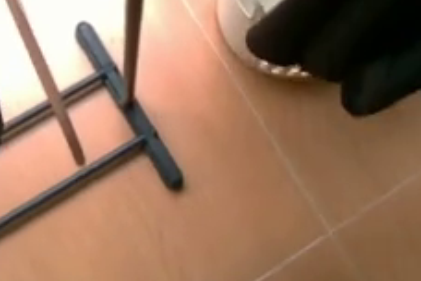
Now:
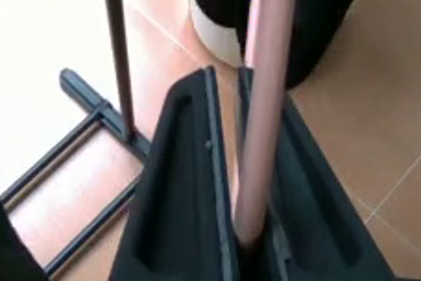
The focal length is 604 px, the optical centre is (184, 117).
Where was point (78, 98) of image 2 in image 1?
[88, 54]
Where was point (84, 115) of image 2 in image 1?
[90, 71]
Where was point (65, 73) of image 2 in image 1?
[82, 25]
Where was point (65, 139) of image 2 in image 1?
[69, 89]
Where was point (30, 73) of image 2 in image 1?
[49, 15]
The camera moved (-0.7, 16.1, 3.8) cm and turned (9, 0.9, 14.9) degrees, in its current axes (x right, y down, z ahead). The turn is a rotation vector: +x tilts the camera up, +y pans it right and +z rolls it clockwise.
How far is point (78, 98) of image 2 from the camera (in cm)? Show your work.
In image 1: (88, 54)
Lens distortion: small
With the camera's turn undone = (88, 54) rotated by (-9, -0.9, -14.9) degrees = (78, 176)
Parallax in y = 176 - 98 = 78 px
Pixels from centre = 176 - 117 = 59 px
Depth = (focal length * move down - pixels from centre * move ahead) / parallax = (604 * 16.1 - 59 * 3.8) / 78 = (9724.4 - 224.2) / 78 = 9500.2 / 78 = 121.8 cm
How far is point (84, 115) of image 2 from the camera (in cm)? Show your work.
In image 1: (90, 71)
Lens distortion: small
With the camera's turn undone = (90, 71) rotated by (-9, -0.9, -14.9) degrees = (84, 192)
Parallax in y = 192 - 115 = 77 px
Pixels from centre = 192 - 117 = 75 px
Depth = (focal length * move down - pixels from centre * move ahead) / parallax = (604 * 16.1 - 75 * 3.8) / 77 = (9724.4 - 285) / 77 = 9439.4 / 77 = 122.6 cm
